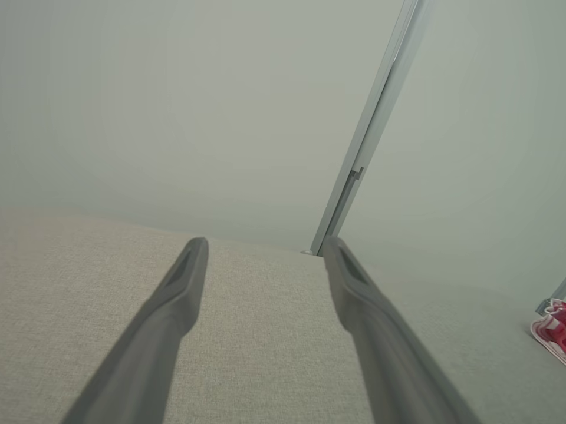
Question: How much extra depth does pixel (224,198) have over pixel (542,400) (centimeters)?
Answer: about 40.4 cm

Question: Pixel (239,281) or pixel (95,83), which one's closer?
Answer: pixel (239,281)

Question: Straight-line distance, pixel (224,198) to pixel (183,124) (centimeters)?
Answer: about 19.4 cm

Question: farther from camera: pixel (175,153) or pixel (167,352)?
Answer: pixel (175,153)

Question: Could you work out the distance between pixel (95,83) and pixel (542,400) (centimeters)?
Answer: about 86.1 cm

Question: distance from camera to pixel (183,124) (centimeters)?
Answer: about 63.9 cm

